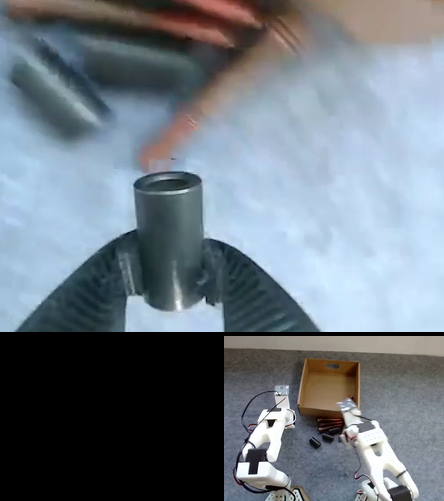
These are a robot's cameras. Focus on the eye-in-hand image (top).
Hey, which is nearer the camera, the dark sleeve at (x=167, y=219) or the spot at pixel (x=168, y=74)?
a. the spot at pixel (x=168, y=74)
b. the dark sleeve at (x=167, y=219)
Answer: b. the dark sleeve at (x=167, y=219)
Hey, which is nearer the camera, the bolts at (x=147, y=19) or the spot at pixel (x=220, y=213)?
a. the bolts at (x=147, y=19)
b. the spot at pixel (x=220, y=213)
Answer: a. the bolts at (x=147, y=19)
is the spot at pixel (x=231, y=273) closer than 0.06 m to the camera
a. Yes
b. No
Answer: b. No
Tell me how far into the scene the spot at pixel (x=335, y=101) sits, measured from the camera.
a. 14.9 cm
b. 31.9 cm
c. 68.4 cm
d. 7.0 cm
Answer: a. 14.9 cm
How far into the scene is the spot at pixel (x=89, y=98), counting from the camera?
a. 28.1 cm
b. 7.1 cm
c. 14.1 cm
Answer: c. 14.1 cm
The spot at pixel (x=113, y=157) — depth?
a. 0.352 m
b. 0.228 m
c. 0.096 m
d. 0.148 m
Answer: d. 0.148 m
